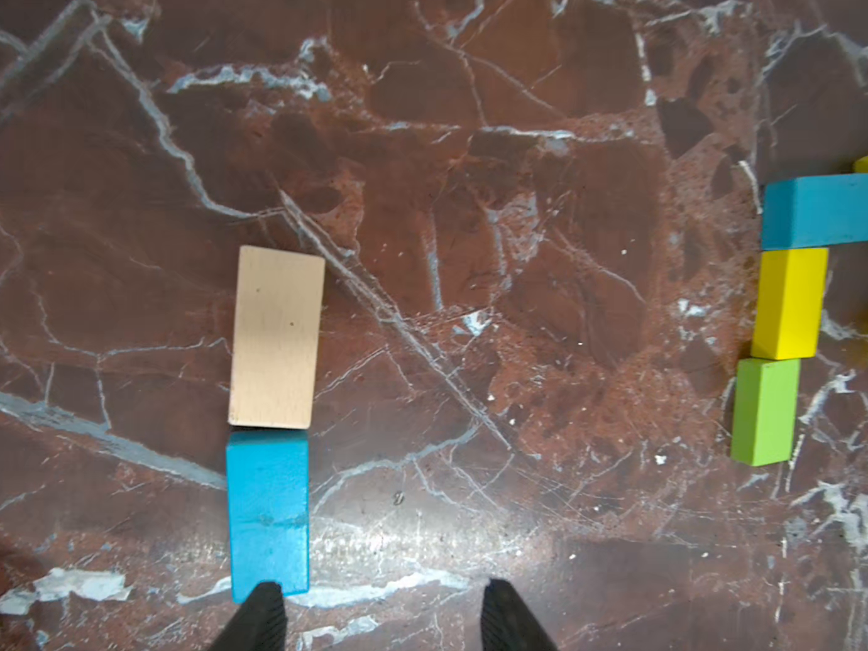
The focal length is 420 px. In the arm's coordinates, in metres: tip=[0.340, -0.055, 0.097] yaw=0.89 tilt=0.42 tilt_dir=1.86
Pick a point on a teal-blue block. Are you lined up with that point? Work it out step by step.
Teal-blue block: pixel (266, 455)
Going straight down, the gripper lands at: (334, 467)
Error right in the picture ≈ -0.026 m
Error up in the picture ≈ 0.012 m
Picture right, in the arm's axes = (cos(yaw), sin(yaw)) = (cos(0.89), sin(0.89)) = (0.629, 0.777)
Picture up, in the arm's axes = (-sin(yaw), cos(yaw)) = (-0.777, 0.629)
Move = error right * picture right + error up * picture up = -0.026 * (0.629, 0.777) + 0.012 * (-0.777, 0.629) = (-0.026, -0.013) m
Target = tip + move = (0.340, -0.055) + (-0.026, -0.013) = (0.314, -0.068) m
Length of the move = sqrt((-0.026)^2 + (-0.013)^2) = 0.029 m
Lined up (within 0.02 m)? 0.029 >= 0.02, so no
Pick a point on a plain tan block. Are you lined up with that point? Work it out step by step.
Plain tan block: pixel (279, 293)
Going straight down, the gripper lands at: (334, 467)
Error right in the picture ≈ -0.021 m
Error up in the picture ≈ 0.067 m
Picture right, in the arm's axes = (cos(yaw), sin(yaw)) = (cos(0.89), sin(0.89)) = (0.629, 0.777)
Picture up, in the arm's axes = (-sin(yaw), cos(yaw)) = (-0.777, 0.629)
Move = error right * picture right + error up * picture up = -0.021 * (0.629, 0.777) + 0.067 * (-0.777, 0.629) = (-0.065, 0.026) m
Target = tip + move = (0.340, -0.055) + (-0.065, 0.026) = (0.275, -0.029) m
Length of the move = sqrt((-0.065)^2 + 0.026^2) = 0.070 m
Lined up (within 0.02 m)? 0.070 >= 0.02, so no
